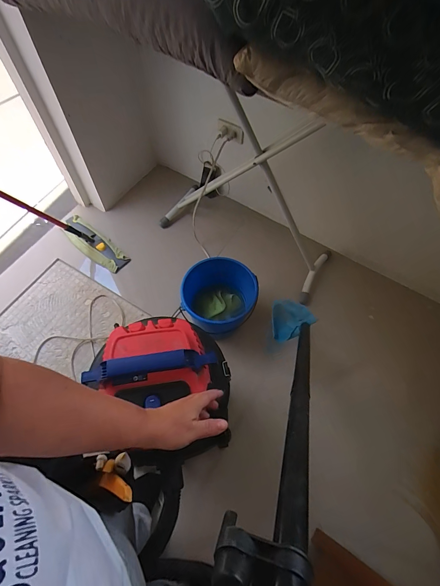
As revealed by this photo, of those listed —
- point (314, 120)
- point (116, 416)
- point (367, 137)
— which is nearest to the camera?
point (116, 416)

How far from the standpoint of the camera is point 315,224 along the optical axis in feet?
4.007

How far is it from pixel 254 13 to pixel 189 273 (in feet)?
2.307

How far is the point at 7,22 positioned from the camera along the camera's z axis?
27.32 inches

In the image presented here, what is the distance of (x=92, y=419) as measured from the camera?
0.318 metres

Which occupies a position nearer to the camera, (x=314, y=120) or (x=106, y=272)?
(x=314, y=120)

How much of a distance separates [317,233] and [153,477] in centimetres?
109.5

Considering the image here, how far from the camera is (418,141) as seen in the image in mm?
565

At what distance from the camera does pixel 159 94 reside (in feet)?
3.306

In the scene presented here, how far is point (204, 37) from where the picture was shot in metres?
0.589

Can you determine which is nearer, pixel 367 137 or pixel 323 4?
pixel 323 4

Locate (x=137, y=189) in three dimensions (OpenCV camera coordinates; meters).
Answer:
(-0.421, -0.528, 1.509)

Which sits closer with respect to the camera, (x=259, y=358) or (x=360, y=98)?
(x=360, y=98)

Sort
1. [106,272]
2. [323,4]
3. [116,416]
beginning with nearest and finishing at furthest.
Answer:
[116,416] → [323,4] → [106,272]

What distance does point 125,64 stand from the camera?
810 mm

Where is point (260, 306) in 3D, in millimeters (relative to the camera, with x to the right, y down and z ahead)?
(191, 62, 1388)

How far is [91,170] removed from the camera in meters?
1.508

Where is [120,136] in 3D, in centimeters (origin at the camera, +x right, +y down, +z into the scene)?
(-43.3, -68.1, 129.0)

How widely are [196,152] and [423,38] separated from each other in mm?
1131

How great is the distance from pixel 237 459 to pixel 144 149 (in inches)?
61.88

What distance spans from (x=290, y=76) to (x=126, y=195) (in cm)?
116.9

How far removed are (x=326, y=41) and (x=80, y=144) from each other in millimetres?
1149

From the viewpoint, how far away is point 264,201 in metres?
1.376
